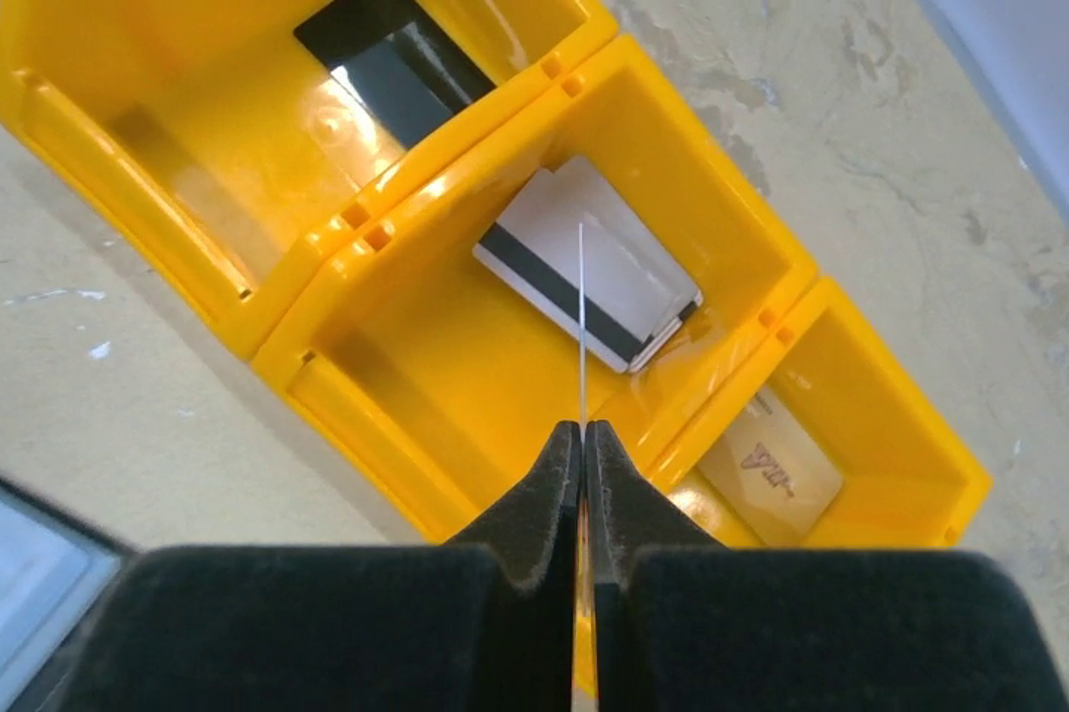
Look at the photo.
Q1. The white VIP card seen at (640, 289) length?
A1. 9.3 cm end to end.

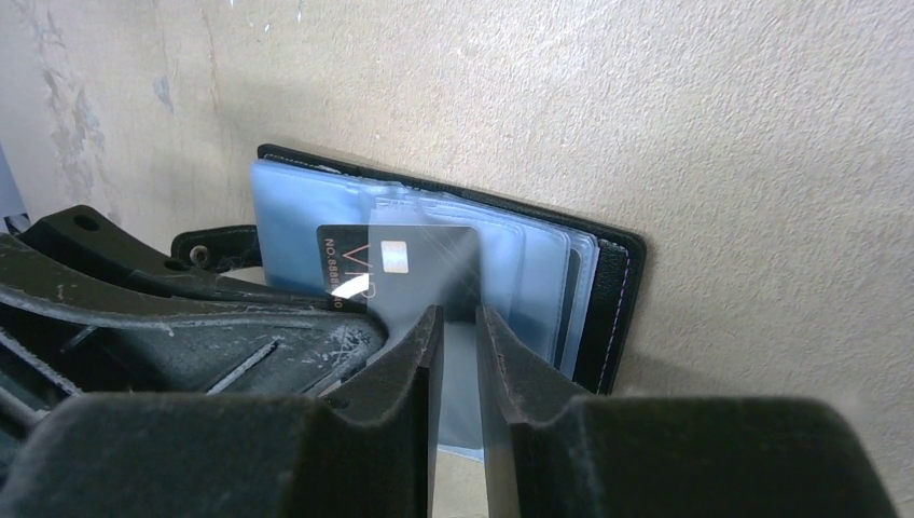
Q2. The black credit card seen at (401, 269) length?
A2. 5.5 cm end to end.

